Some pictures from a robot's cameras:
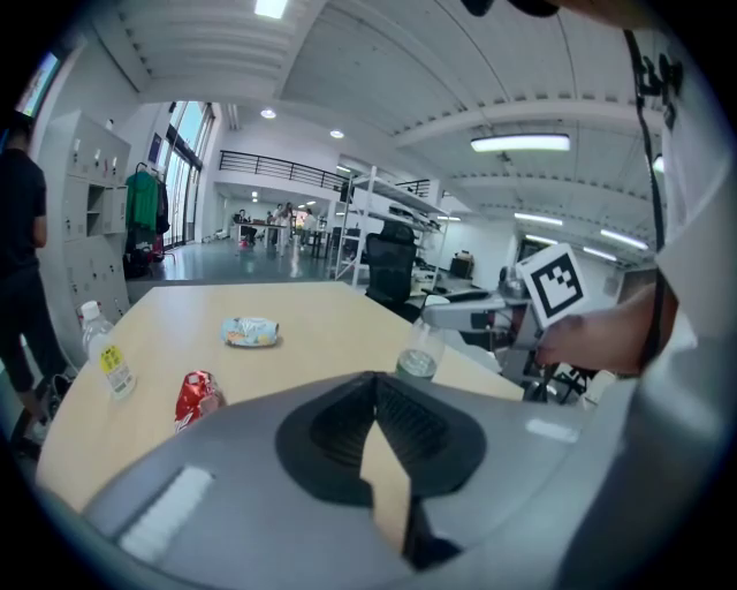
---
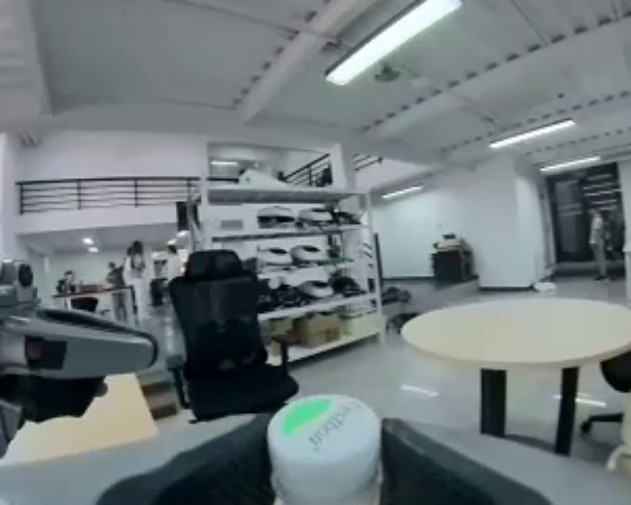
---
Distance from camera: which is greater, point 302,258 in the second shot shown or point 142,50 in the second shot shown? point 302,258 in the second shot shown
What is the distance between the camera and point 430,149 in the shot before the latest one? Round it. 8 feet
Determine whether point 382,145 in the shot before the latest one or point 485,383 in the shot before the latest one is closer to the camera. point 485,383 in the shot before the latest one
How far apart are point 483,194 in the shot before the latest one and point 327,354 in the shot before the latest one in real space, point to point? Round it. 16 feet
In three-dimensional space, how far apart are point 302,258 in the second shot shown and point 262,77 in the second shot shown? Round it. 6 feet
